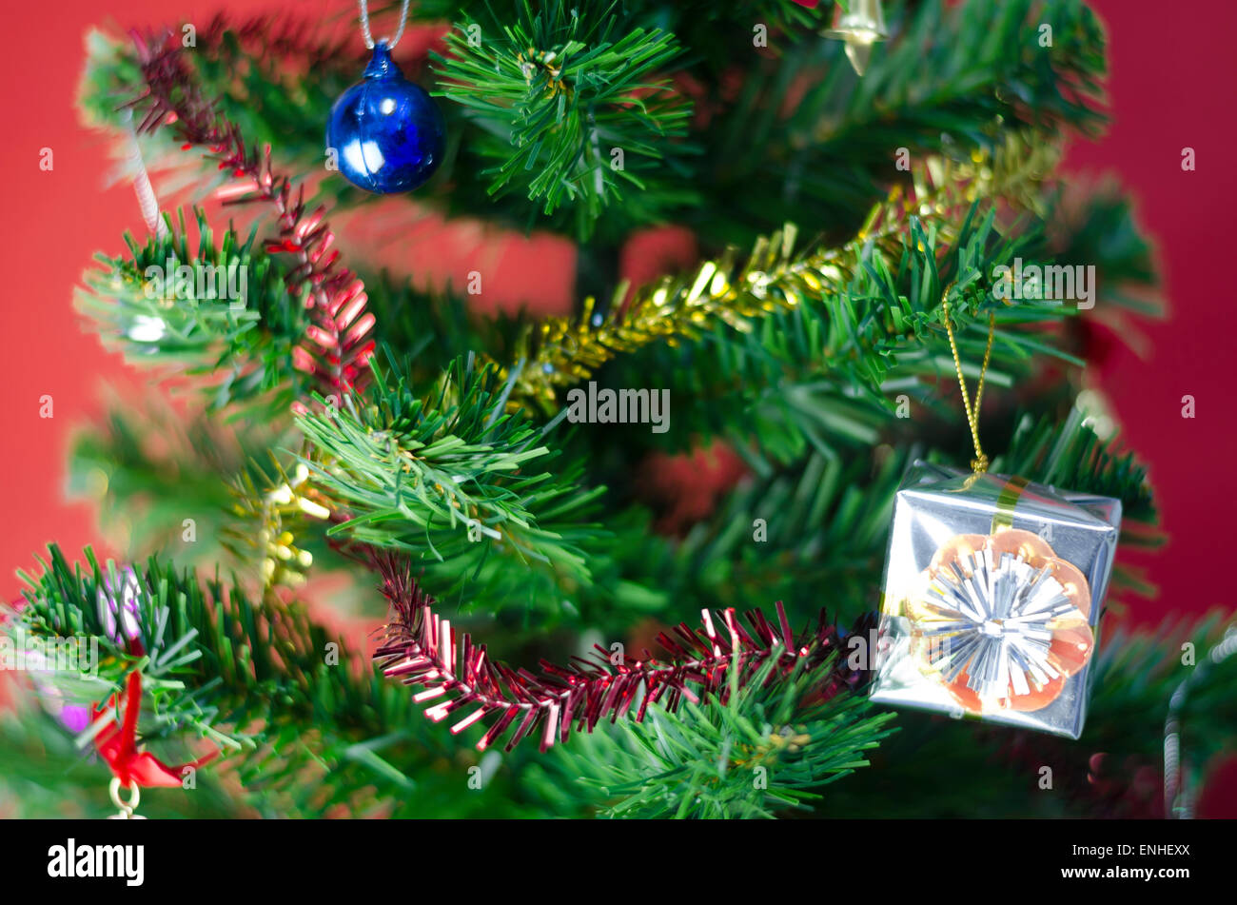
> What is the true 3D distance from the gold cord hanger at pixel (968, 404) to the red bow ornament at pixel (127, 744)?
19.0 cm
> Distance from camera to the gold tinsel garland at pixel (771, 272): does it exceed 20 cm? Return a boolean.
True
> Tell me the distance between point (920, 560) and point (344, 49).
19.2 cm
